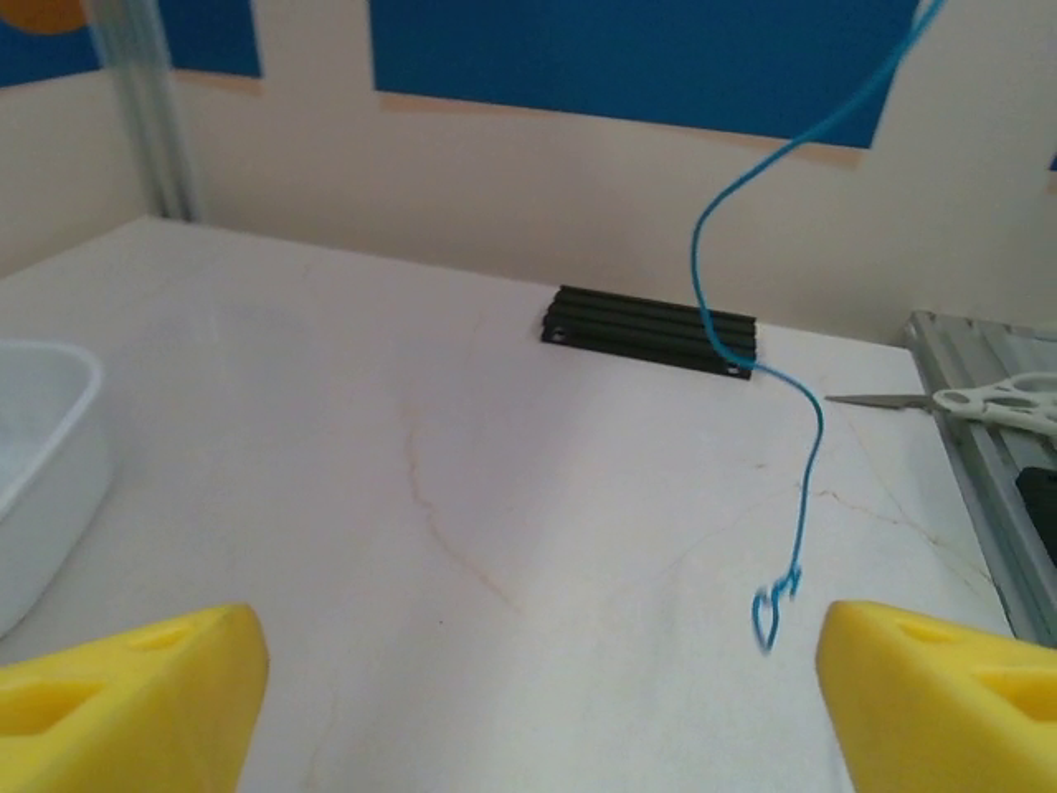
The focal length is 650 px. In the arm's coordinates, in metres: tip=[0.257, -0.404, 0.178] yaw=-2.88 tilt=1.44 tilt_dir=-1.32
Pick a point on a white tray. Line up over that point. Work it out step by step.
White tray: pixel (56, 463)
Going straight down, the gripper lands: below the image
Gap right in the image ≈ -0.196 m
Gap up in the image ≈ 0.150 m
Image right, in the arm's axes = (cos(yaw), sin(yaw)) = (cos(-2.88), sin(-2.88)) = (-0.966, -0.259)
Image up, in the arm's axes = (-sin(yaw), cos(yaw)) = (0.259, -0.966)
Move = gap right · image right + gap up · image up = -0.196 · (-0.966, -0.259) + 0.150 · (0.259, -0.966) = (0.228, -0.094) m
New position = tip + move = (0.257, -0.404) + (0.228, -0.094) = (0.485, -0.498) m
Distance to move = √(0.228² + (-0.094)²) = 0.247 m
Lined up before moving (within 0.02 m)? 0.247 ≥ 0.02, so no
